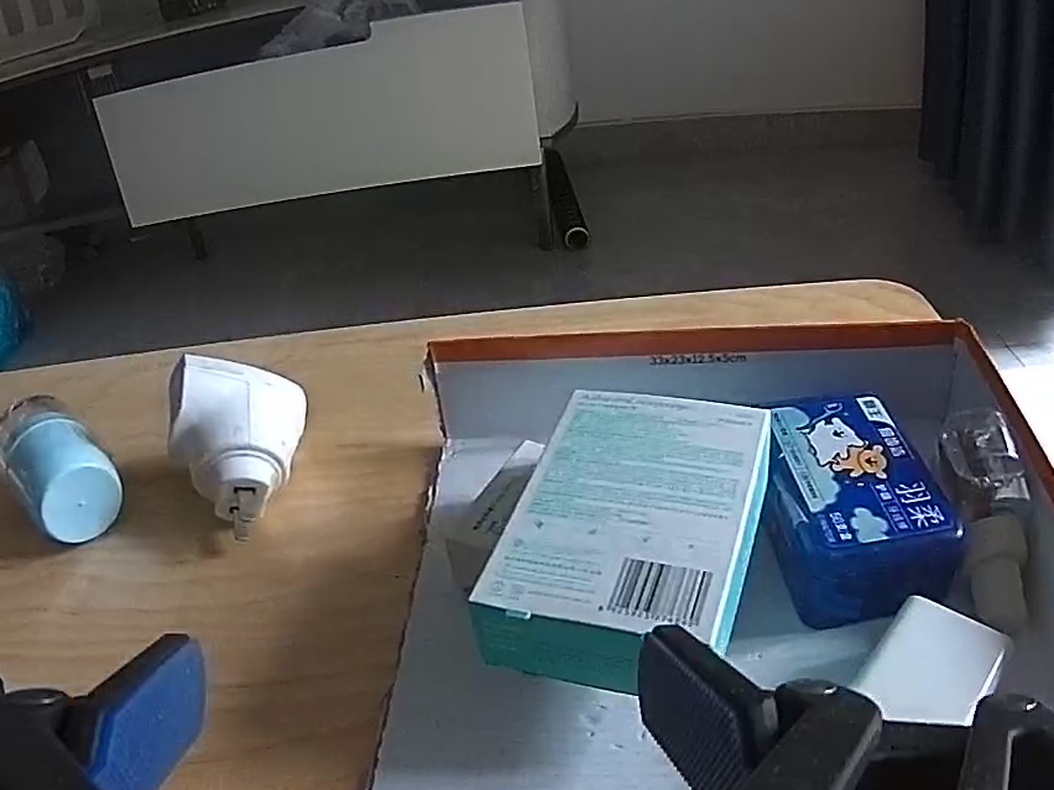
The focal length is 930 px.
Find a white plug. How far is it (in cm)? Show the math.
Position in the image: (231, 414)
Endpoints: (207, 499), (249, 366)
Apparent size = sqrt((249 - 207)**2 + (499 - 366)**2) = 139 px
Real size ~ 5.8 cm
Depth = focal length * real size / apparent size = 930 * 5.8 / 139 = 38.8 cm
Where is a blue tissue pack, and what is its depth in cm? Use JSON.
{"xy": [864, 527], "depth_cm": 26.5}
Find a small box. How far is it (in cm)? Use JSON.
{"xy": [631, 532], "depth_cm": 25.2}
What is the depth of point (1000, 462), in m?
0.26
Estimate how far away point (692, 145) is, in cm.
156.5
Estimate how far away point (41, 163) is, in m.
1.48
